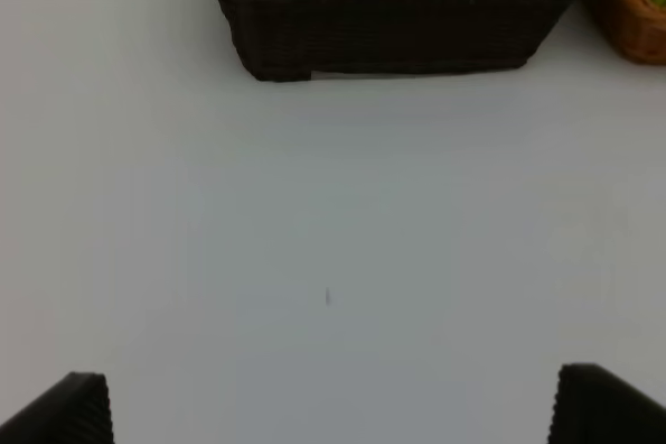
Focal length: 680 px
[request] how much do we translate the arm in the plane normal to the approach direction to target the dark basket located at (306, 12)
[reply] 0.6 cm left and 2.5 cm up, roughly.
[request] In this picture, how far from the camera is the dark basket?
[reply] Looks like 47.2 cm.
